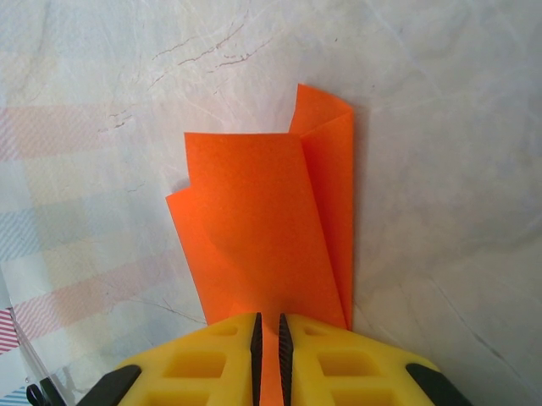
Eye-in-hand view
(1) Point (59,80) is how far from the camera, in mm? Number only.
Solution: 167
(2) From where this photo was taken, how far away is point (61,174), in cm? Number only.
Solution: 20.2
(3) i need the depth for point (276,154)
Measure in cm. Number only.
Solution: 7.2
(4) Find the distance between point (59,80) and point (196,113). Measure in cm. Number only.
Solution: 11.4
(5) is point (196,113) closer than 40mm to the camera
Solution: no
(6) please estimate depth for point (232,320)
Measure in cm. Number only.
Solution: 8.3
